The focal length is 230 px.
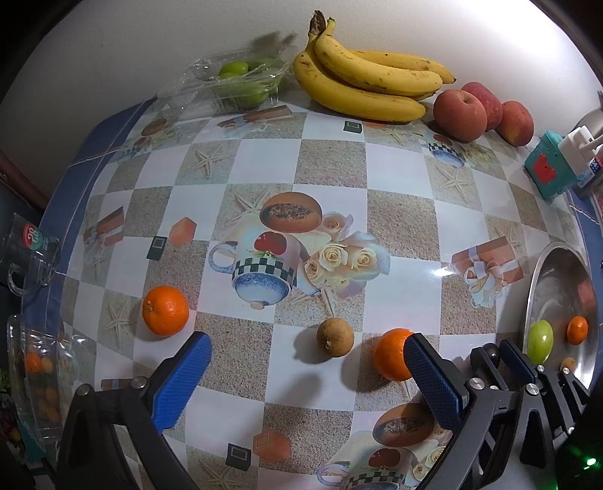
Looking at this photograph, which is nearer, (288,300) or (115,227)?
(288,300)

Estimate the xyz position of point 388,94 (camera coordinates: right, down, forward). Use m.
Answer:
(0.096, -0.198, 0.202)

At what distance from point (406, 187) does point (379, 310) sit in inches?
4.59

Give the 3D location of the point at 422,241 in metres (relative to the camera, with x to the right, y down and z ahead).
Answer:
(0.100, -0.020, 0.179)

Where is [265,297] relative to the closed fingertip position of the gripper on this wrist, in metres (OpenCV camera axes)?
(-0.030, -0.011, 0.043)

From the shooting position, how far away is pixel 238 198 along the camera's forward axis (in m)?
0.20

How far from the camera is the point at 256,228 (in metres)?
0.19

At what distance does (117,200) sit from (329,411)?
1.071ft

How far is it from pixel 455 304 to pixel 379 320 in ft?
0.23

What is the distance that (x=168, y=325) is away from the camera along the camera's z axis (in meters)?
0.15

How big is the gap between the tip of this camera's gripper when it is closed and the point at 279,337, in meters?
0.04

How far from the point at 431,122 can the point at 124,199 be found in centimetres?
40.5

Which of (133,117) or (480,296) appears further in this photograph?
(133,117)

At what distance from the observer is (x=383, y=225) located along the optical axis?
18.5 centimetres

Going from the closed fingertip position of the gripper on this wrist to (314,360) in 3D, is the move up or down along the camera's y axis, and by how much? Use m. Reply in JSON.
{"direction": "down", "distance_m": 0.034}

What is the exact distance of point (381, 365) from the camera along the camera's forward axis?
0.432ft

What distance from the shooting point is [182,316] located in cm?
15.5

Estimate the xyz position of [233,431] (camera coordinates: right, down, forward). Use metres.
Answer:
(-0.057, 0.130, 0.141)

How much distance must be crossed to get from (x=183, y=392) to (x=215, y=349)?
0.09 m

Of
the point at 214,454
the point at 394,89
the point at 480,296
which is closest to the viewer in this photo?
the point at 214,454

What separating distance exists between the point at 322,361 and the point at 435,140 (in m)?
0.27

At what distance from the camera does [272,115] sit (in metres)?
0.24

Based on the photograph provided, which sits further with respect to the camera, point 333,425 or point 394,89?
point 394,89

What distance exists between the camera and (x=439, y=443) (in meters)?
0.13

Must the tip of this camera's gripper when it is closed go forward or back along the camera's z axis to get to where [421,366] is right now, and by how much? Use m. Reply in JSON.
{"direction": "back", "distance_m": 0.044}

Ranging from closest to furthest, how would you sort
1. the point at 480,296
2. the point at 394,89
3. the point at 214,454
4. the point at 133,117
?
1. the point at 214,454
2. the point at 480,296
3. the point at 394,89
4. the point at 133,117

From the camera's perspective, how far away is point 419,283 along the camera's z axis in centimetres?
16.9
